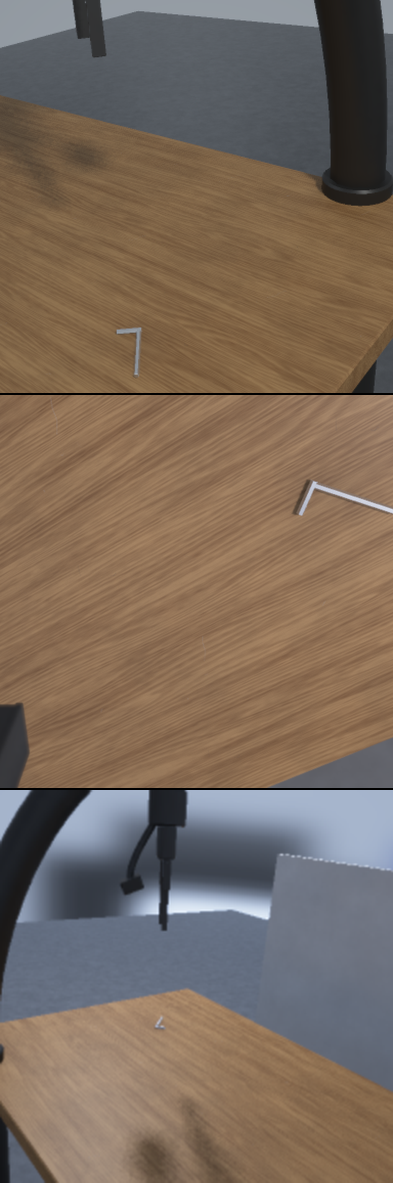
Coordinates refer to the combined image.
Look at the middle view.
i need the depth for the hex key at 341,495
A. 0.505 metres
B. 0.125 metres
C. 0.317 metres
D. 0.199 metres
C.
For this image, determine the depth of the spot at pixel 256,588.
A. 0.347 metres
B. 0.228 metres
A.
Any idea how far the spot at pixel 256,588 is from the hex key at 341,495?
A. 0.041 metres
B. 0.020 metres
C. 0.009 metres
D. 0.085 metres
D.
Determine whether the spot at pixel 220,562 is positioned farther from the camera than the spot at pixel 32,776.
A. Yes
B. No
B.
